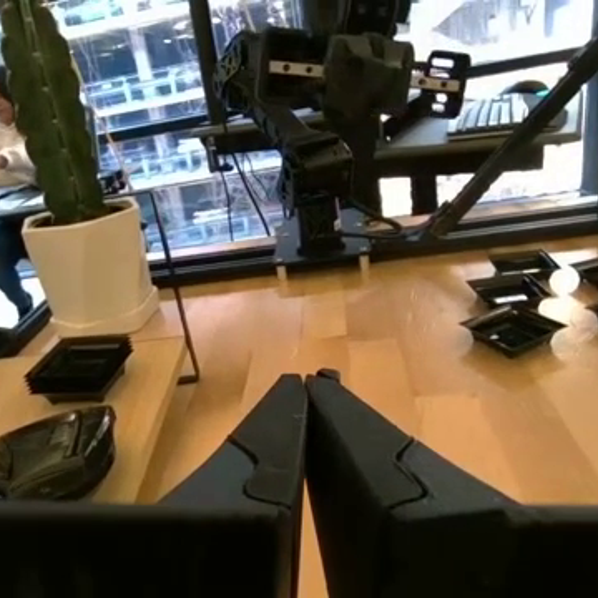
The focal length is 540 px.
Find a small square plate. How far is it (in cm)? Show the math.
Location: (510, 289)
Edge pixels: (475, 293), (547, 287)
Size in the image = sqrt((547 - 475)^2 + (293 - 287)^2) = 72 px
True size: about 7.2 cm
Depth = focal length * true size / size in the image = 540 * 7.2 / 72 = 54.0 cm
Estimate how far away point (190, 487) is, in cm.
6.2
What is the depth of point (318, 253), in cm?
71.8
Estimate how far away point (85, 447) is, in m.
0.314
